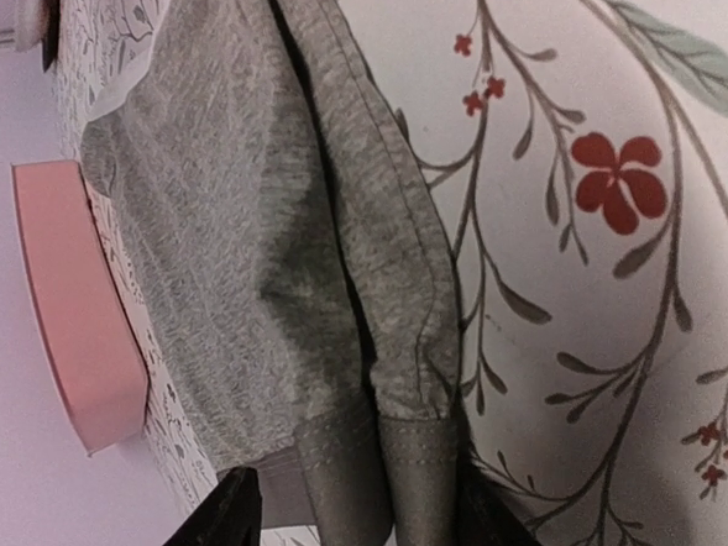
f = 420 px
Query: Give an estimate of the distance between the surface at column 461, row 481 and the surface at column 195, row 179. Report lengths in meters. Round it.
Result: Approx. 0.13 m
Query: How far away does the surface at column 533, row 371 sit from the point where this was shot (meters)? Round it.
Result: Approx. 0.07 m
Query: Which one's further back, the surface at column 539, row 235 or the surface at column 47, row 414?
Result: The surface at column 47, row 414
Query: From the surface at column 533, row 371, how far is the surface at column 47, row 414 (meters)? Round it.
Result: Approx. 0.63 m
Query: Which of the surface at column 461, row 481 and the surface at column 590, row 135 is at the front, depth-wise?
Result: The surface at column 590, row 135
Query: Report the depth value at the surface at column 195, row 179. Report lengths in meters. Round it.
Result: Approx. 0.14 m
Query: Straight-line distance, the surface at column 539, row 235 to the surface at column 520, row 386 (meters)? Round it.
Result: Approx. 0.03 m
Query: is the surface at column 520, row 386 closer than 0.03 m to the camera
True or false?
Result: False
